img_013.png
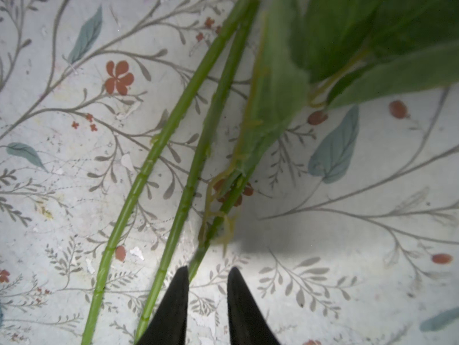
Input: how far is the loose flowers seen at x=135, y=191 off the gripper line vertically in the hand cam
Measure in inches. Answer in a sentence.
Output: Viewed through the wrist-mounted camera, the loose flowers seen at x=135, y=191 are displaced vertically from the gripper's boresight by 1.1 inches up.
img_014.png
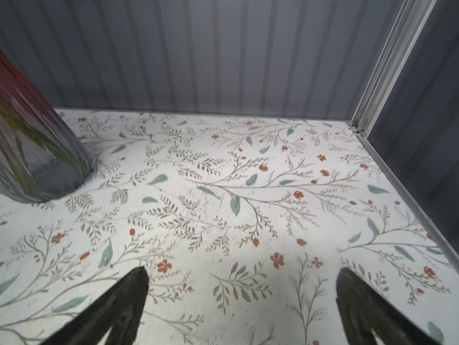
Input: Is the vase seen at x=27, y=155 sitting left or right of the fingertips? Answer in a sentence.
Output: From the hand's current position, the vase seen at x=27, y=155 is to the left.
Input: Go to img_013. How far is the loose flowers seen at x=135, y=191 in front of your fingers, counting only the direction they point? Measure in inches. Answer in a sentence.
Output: Along the tool axis, the loose flowers seen at x=135, y=191 sit beyond the tool tip by 1.1 inches.
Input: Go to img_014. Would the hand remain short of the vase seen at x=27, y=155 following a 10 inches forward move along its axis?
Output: Nope.
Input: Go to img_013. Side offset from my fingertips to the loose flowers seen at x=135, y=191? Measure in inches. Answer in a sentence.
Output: The arm's lateral step to align the jaws with the loose flowers seen at x=135, y=191 is 1.5 inches left.
